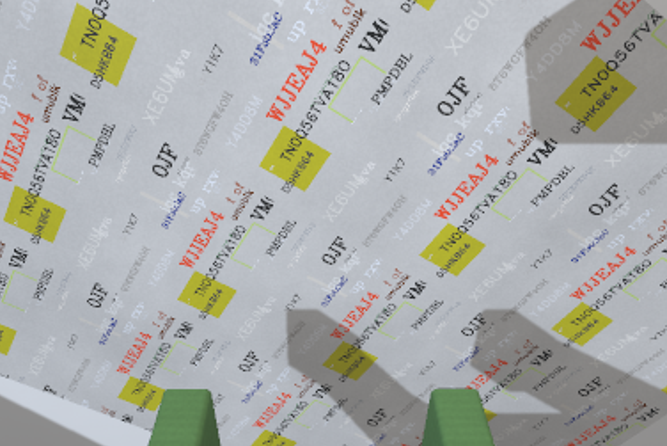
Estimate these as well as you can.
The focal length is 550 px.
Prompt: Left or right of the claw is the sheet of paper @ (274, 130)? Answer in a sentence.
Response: Relative to my fingers, the sheet of paper @ (274, 130) is on my left.

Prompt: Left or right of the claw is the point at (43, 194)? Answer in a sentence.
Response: Relative to my fingers, the point at (43, 194) is on my left.

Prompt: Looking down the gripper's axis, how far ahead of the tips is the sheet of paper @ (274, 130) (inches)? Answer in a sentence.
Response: The along-axis distance from the fingertips to the sheet of paper @ (274, 130) works out to 2.1 in.

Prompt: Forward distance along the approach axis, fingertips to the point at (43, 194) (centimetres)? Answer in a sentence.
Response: The approach depth from the fingertips to the point at (43, 194) is about 5.4 cm.

